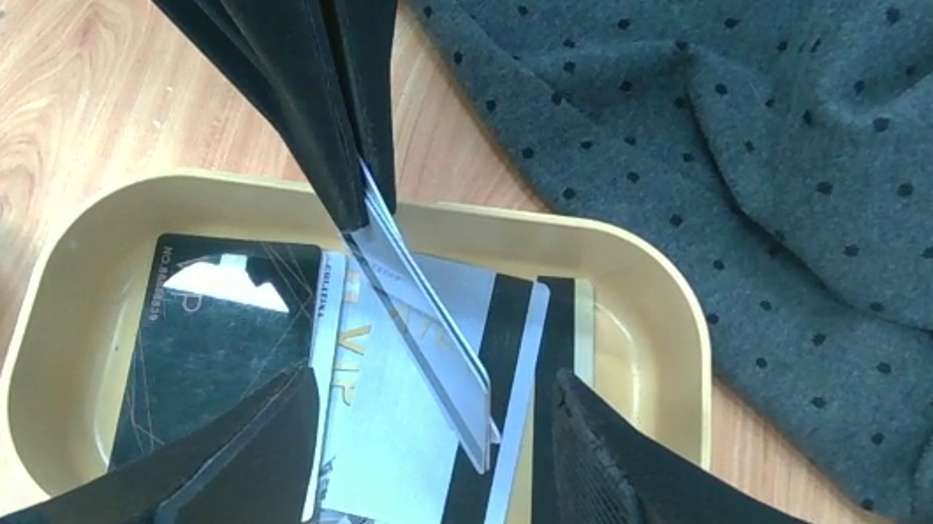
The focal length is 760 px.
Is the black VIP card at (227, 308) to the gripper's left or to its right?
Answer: Left
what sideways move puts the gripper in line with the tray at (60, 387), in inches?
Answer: Left: 4.4 in
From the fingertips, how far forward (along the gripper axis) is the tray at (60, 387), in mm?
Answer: 41 mm
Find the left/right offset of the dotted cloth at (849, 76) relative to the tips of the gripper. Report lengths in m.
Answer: Right: 0.120 m
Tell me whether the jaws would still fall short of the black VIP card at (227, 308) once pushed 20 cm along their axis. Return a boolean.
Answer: False
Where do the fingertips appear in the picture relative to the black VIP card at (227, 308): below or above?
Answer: Below
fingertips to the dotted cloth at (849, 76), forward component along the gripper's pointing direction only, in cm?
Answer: 10.9 cm
